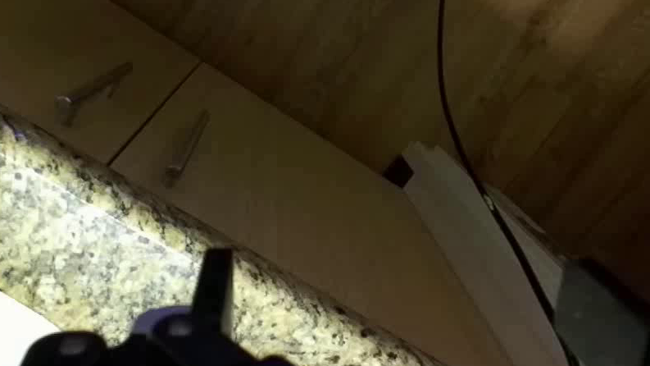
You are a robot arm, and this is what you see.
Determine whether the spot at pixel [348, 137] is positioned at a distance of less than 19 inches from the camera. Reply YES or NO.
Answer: NO
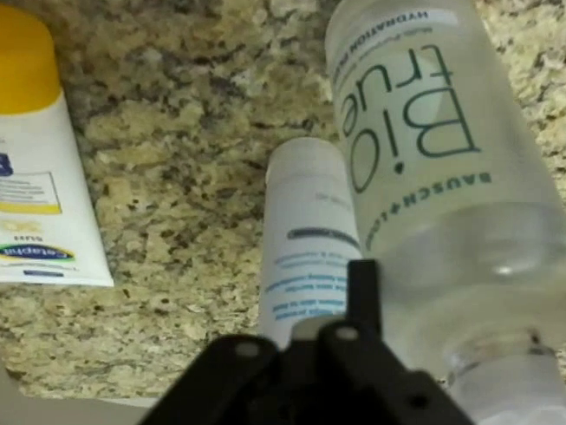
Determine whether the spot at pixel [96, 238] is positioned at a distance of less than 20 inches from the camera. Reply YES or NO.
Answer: YES
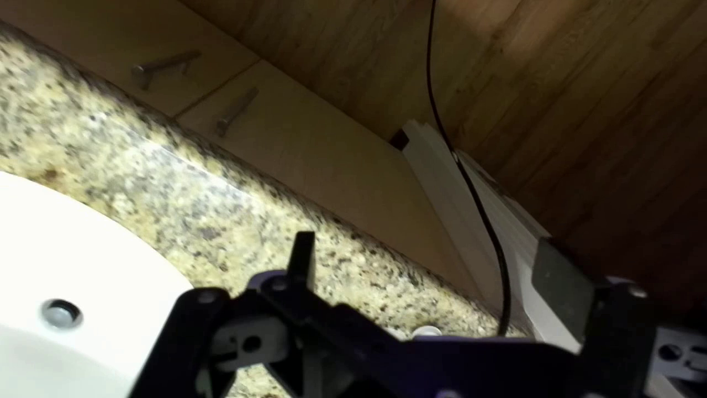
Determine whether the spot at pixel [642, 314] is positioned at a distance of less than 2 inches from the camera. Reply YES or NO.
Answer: NO
